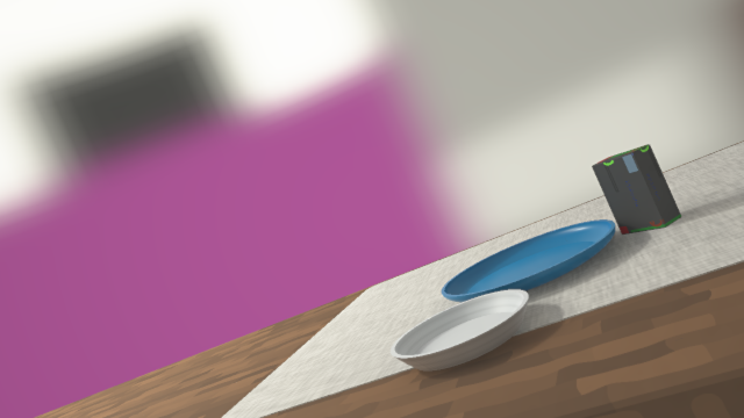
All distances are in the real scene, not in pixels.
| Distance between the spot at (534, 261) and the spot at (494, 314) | 5 inches |
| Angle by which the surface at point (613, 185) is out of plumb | 0 degrees |
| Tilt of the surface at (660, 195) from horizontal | 90 degrees |
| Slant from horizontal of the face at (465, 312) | 53 degrees |
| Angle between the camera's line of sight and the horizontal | 1 degree |
